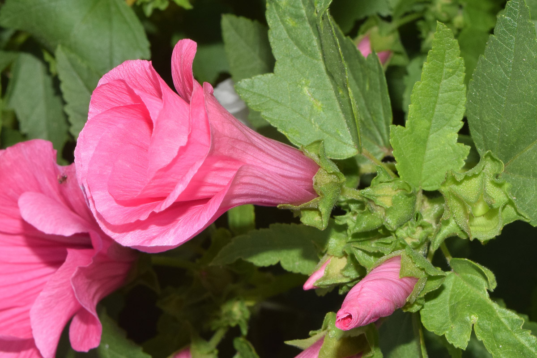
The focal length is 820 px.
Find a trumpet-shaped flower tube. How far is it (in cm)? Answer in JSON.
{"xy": [175, 157], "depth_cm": 16.5}
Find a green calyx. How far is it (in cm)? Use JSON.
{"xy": [476, 202], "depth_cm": 18.5}
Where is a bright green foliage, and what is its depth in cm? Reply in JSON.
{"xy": [434, 117], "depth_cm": 19.9}
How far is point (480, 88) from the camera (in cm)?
19.8
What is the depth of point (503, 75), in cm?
19.4
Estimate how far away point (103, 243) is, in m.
0.222
